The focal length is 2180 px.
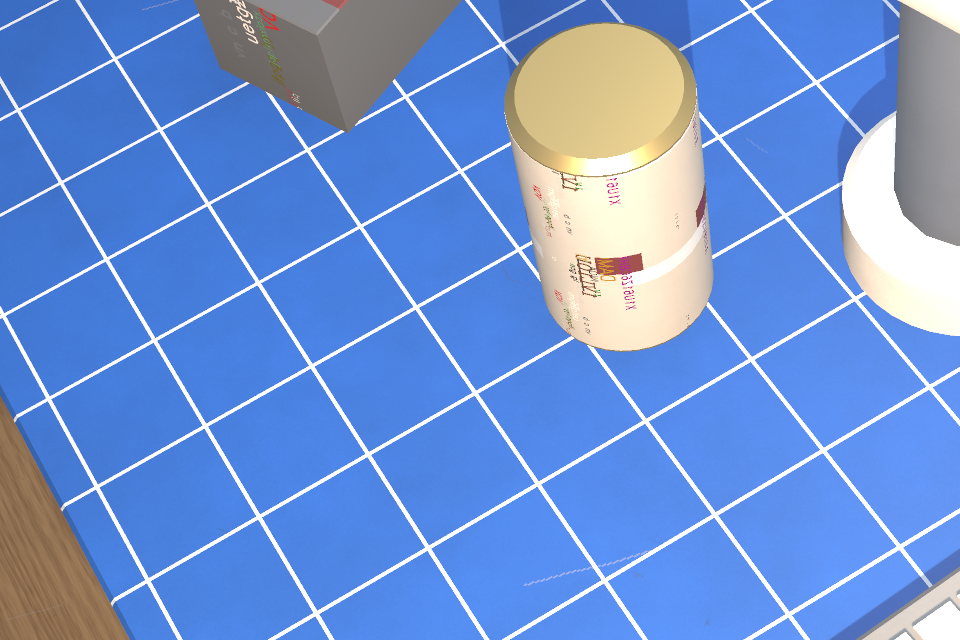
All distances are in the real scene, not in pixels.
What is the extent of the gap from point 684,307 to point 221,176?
0.689ft

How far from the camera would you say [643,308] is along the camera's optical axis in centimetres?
79.7

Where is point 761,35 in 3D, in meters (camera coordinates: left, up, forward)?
(-0.116, 0.117, 0.897)

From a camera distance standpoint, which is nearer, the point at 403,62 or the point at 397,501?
the point at 397,501

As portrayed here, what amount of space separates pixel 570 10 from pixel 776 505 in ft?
0.82

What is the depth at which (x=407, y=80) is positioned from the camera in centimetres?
91.1

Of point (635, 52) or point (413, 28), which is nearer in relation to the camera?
point (635, 52)

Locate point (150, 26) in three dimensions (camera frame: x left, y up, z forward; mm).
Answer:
(143, 128, 947)

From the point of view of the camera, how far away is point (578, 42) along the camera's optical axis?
752 millimetres

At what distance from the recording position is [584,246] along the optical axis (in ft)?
2.51

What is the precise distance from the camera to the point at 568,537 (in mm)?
788

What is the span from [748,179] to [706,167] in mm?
18

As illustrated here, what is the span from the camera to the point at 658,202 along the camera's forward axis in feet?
2.45

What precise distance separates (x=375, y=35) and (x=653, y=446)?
0.21 meters

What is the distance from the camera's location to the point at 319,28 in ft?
2.78

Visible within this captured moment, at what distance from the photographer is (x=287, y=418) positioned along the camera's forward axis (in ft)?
2.73

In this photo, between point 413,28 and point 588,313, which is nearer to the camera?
point 588,313
